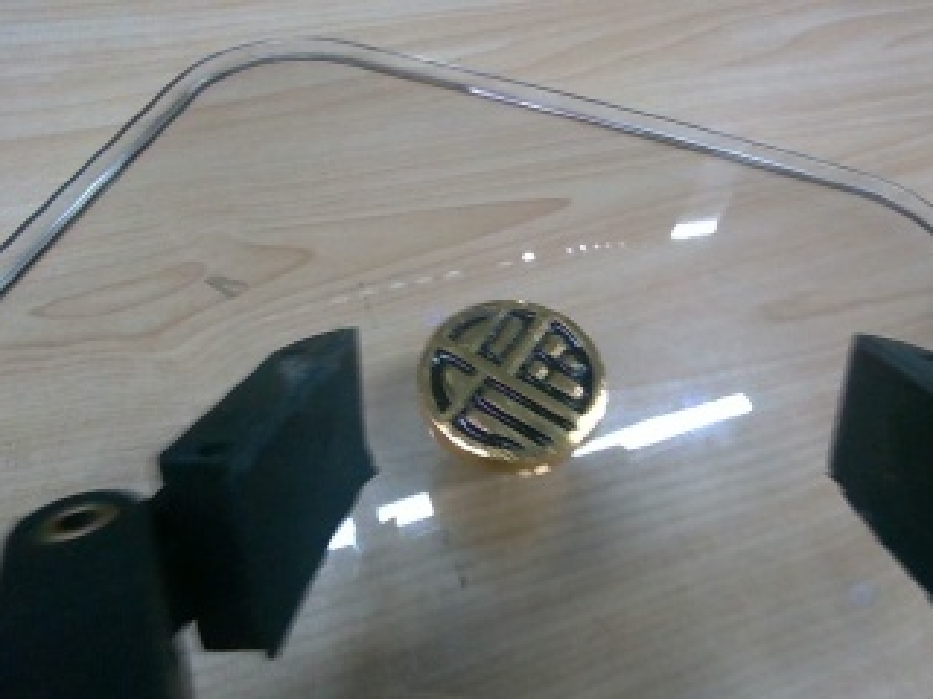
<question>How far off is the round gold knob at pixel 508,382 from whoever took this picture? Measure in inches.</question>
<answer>About 4.3 inches.</answer>
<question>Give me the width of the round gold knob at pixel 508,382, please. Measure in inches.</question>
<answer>About 1.3 inches.</answer>
